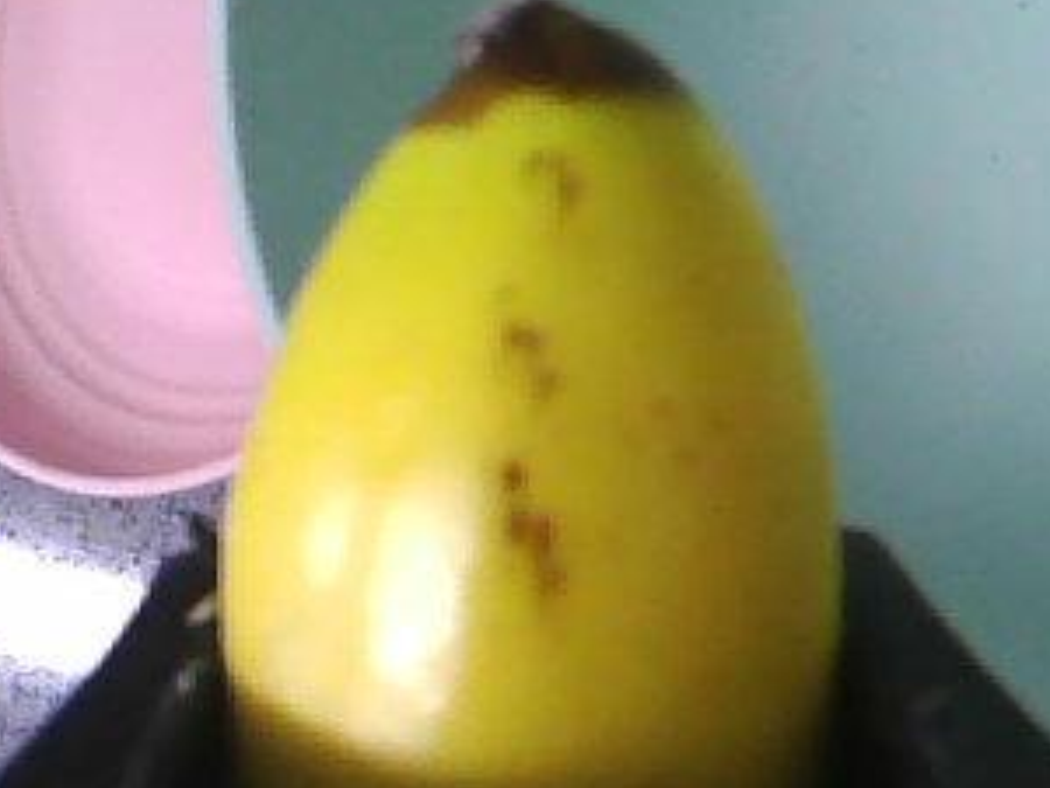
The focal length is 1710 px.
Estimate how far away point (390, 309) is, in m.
0.10
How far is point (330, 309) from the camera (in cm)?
10.3
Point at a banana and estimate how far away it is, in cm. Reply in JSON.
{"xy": [530, 551], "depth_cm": 9.0}
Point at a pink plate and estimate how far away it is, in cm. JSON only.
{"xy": [47, 183], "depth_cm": 37.3}
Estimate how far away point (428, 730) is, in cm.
8.9
